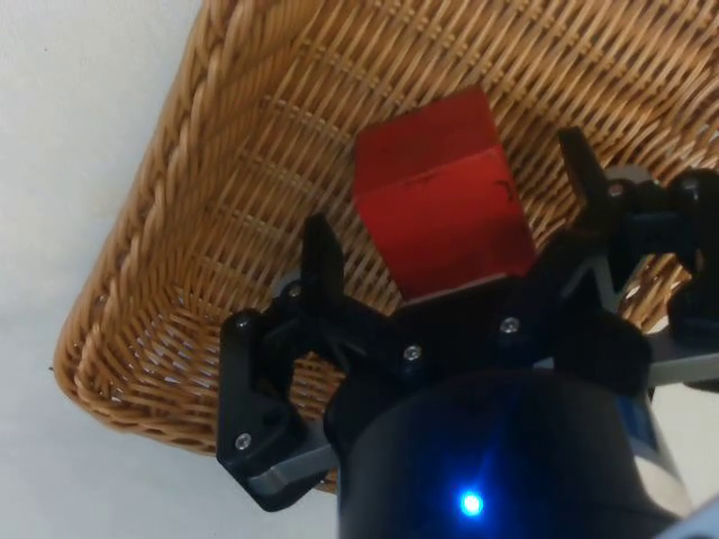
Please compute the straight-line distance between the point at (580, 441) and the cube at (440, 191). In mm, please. Looks like 115 millimeters.
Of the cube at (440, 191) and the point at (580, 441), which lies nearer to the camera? The point at (580, 441) is the nearer one.
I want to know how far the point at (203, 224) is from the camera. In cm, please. The camera is 29 centimeters from the point at (203, 224).
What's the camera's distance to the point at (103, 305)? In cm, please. It's roughly 25 centimeters from the lens.
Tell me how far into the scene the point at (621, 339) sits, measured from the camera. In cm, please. It's about 14 centimeters away.
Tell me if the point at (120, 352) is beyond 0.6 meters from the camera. no
